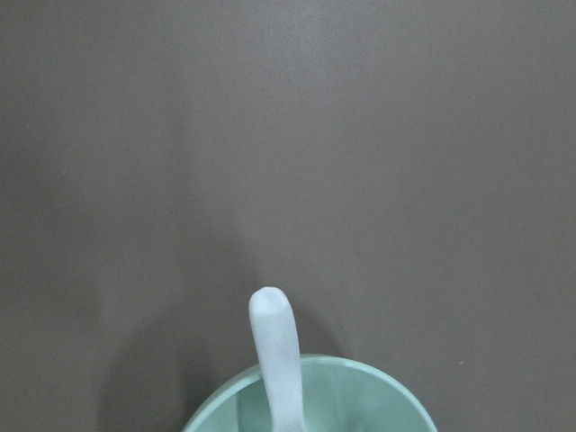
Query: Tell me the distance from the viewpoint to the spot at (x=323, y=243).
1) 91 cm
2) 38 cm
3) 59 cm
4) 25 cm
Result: 4
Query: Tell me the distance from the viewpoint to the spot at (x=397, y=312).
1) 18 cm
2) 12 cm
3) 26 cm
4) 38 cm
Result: 3
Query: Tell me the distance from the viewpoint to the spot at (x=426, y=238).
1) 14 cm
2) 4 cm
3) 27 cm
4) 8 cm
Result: 3
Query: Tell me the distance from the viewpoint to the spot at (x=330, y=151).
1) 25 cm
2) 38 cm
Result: 1
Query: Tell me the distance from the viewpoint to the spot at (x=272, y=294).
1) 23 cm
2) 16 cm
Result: 1
